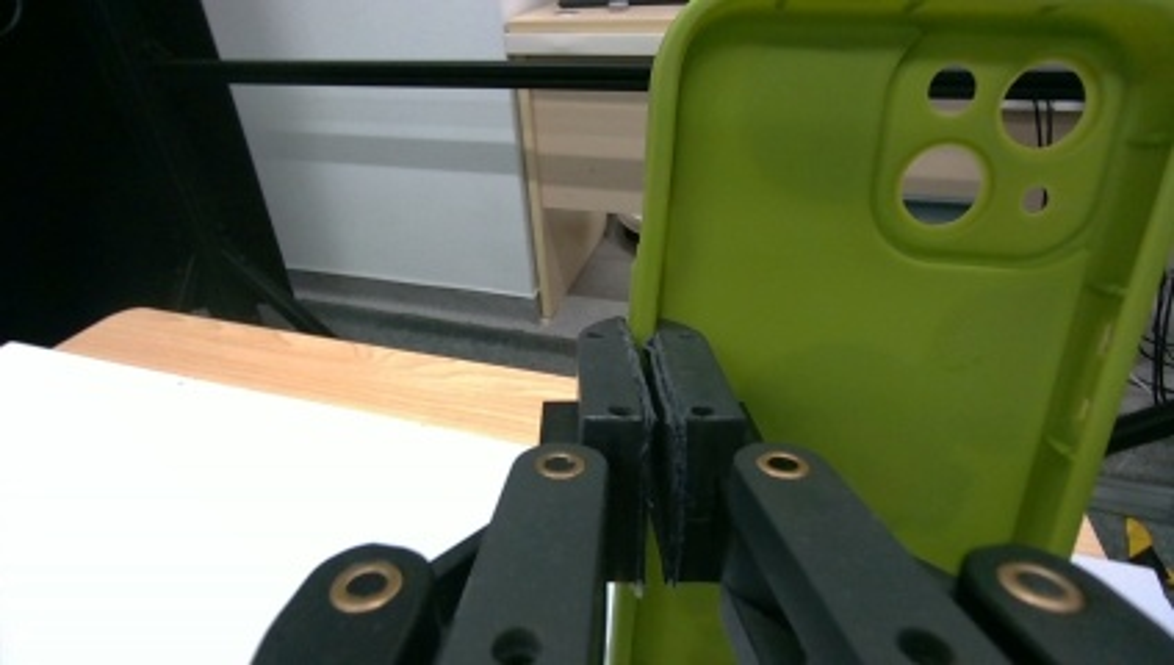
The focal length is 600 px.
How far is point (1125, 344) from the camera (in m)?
0.098
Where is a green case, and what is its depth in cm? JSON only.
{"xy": [923, 339], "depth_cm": 11.6}
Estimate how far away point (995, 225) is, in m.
0.106
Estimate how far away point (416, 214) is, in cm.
155.6
